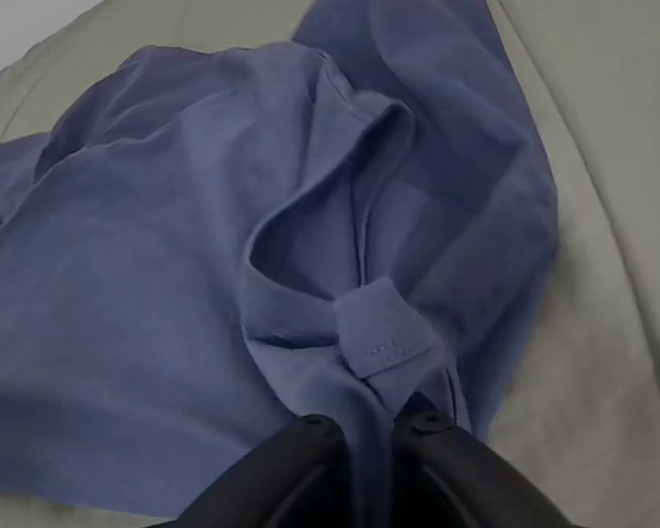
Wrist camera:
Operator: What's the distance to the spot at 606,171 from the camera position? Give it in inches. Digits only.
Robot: 6.1
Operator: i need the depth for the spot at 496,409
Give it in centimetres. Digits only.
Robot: 13.1
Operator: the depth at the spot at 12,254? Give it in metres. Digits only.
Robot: 0.251
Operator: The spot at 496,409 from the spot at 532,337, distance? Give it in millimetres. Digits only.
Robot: 28
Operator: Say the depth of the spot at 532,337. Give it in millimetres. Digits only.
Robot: 138
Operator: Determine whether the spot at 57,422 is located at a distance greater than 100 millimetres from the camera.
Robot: Yes.
